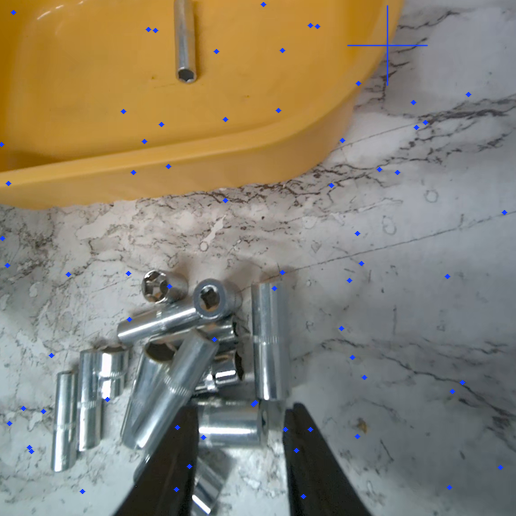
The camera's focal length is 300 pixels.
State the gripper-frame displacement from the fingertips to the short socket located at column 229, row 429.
0.6 centimetres left, 3.8 centimetres down, 2.6 centimetres forward
